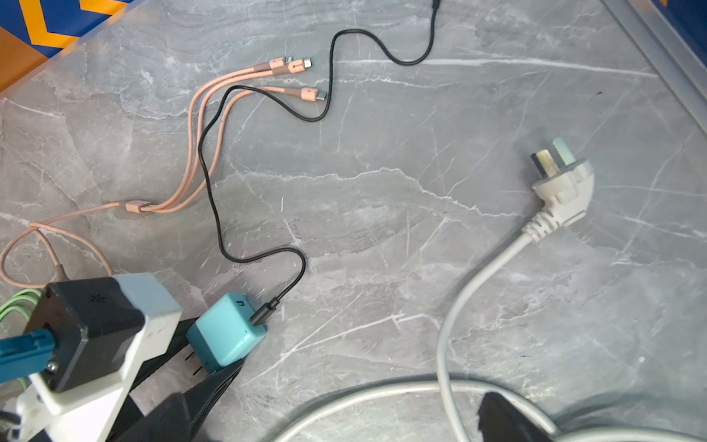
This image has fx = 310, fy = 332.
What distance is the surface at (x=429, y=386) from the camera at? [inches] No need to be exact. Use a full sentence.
By my estimate, the surface at (x=429, y=386) is 8 inches from the camera.
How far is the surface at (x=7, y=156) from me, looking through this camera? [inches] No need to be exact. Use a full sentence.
The camera sees the surface at (x=7, y=156) at a depth of 14 inches.
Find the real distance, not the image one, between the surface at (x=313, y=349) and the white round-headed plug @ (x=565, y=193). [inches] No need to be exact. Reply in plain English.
Straight-line distance, the surface at (x=313, y=349) to the white round-headed plug @ (x=565, y=193): 8 inches.
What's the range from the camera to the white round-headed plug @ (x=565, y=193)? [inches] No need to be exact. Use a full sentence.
Along the camera's viewing axis, the white round-headed plug @ (x=565, y=193) is 8 inches out.
